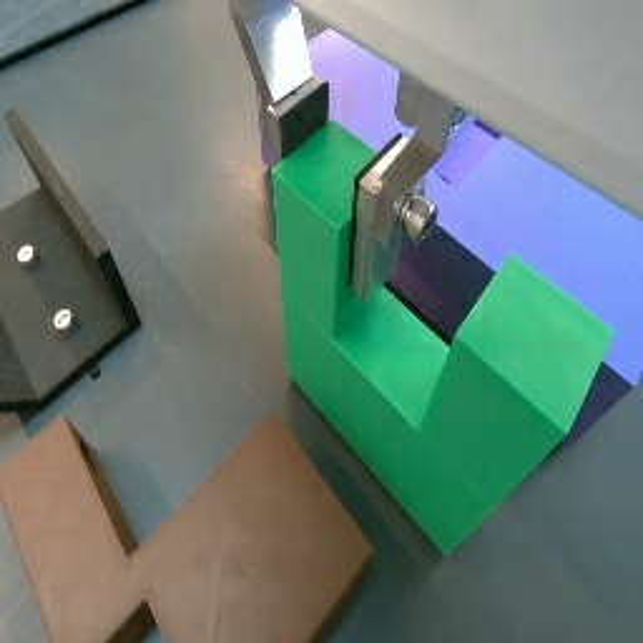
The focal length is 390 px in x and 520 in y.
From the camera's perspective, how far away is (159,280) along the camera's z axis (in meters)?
0.24

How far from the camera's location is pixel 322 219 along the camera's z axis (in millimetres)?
125

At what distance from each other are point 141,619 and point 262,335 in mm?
116

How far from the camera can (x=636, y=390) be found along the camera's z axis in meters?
0.21

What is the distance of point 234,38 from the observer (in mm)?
367

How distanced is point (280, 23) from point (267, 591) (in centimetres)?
14.6

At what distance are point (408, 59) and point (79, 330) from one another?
210 millimetres

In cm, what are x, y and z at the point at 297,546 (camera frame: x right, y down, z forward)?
(-0.6, 6.4, 14.7)

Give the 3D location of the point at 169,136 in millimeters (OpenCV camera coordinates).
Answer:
(-112, -107, 302)

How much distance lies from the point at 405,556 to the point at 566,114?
0.506 feet

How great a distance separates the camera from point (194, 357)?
8.56 inches

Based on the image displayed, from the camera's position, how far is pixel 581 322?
107 mm

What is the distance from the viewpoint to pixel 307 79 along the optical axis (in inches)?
5.26

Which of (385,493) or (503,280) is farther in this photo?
(385,493)

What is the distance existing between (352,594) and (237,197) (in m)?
0.20

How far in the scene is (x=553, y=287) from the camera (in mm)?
112

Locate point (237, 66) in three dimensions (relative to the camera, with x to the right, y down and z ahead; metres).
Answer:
(-0.068, -0.170, 0.347)

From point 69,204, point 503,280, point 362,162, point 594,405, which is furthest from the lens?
point 69,204

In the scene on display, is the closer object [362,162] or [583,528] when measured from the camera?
[362,162]

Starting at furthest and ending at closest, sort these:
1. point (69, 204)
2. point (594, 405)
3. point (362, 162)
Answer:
point (69, 204) > point (594, 405) > point (362, 162)

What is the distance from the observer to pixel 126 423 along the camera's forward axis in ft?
0.66

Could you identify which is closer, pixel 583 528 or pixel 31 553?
pixel 31 553

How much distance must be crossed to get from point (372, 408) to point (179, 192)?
0.625ft
